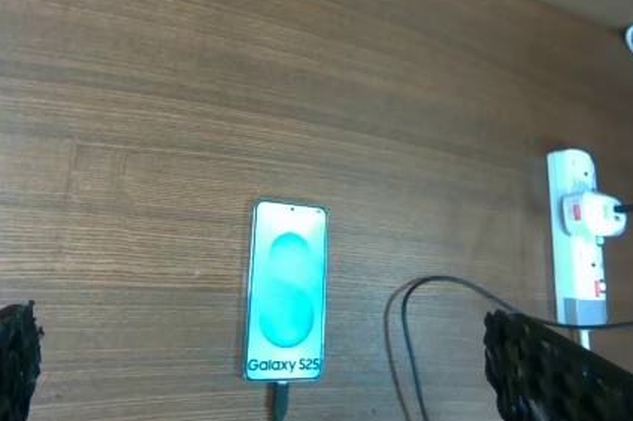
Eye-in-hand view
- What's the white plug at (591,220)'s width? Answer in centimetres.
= 6.4
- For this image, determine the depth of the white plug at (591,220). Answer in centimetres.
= 52.2
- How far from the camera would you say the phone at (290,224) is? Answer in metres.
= 0.420
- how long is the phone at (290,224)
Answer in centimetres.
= 14.4
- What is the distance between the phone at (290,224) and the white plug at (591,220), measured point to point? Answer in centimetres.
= 34.7
